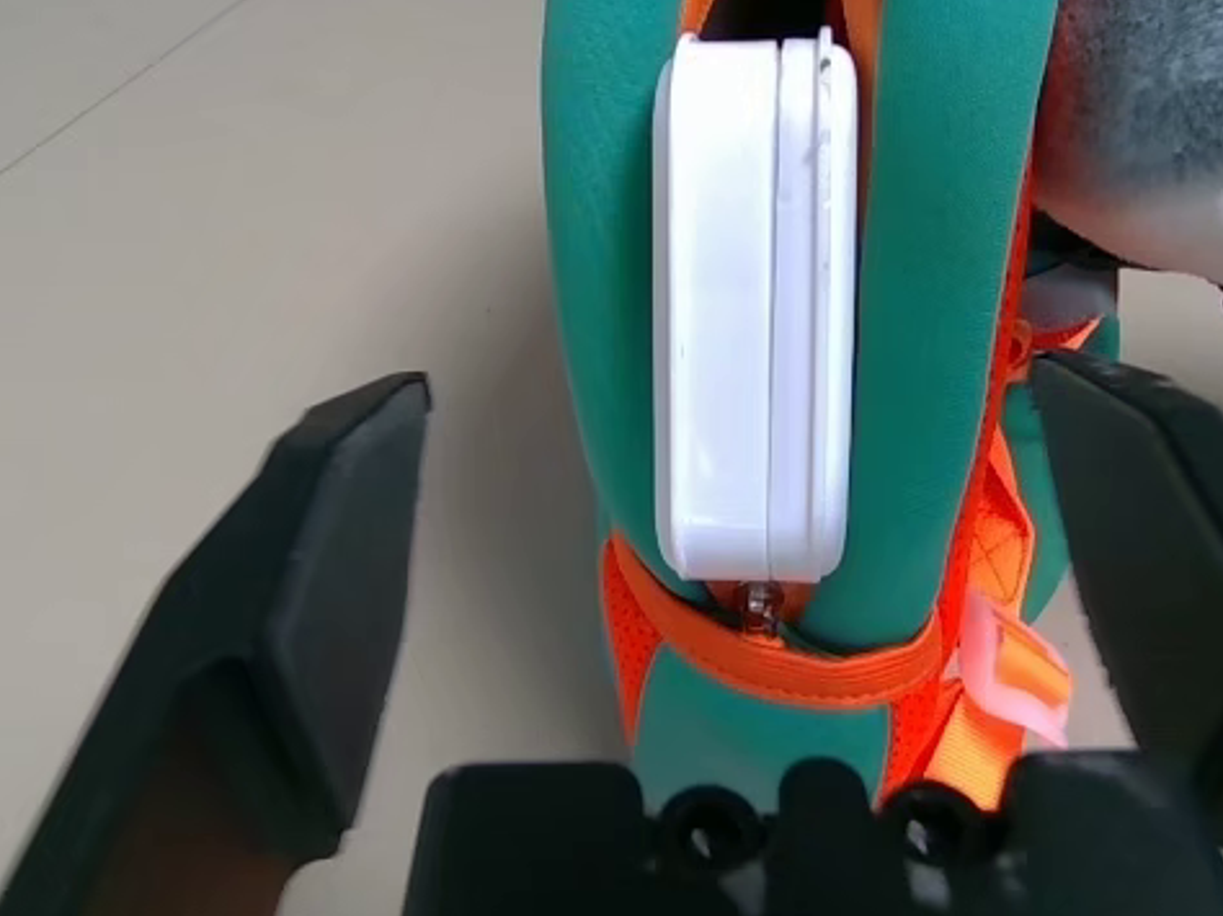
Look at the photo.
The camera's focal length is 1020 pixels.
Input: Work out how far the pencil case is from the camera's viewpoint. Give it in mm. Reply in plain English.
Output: The camera sees the pencil case at a depth of 151 millimetres.
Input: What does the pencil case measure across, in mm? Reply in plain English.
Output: Width-wise, the pencil case comes in at 30 millimetres.
